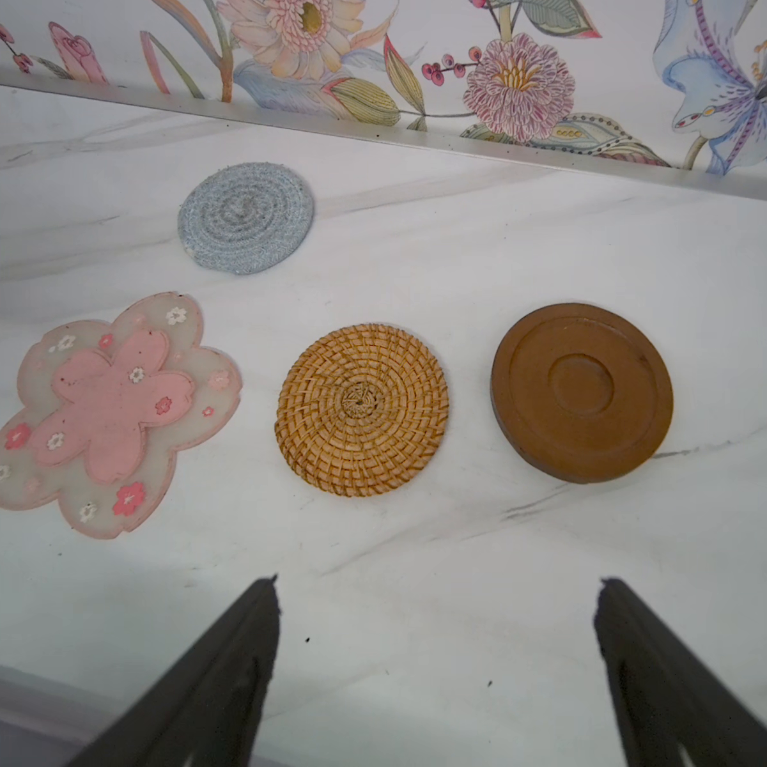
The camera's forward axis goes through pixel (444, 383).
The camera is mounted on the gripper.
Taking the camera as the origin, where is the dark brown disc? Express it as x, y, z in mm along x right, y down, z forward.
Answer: 91, 12, 271
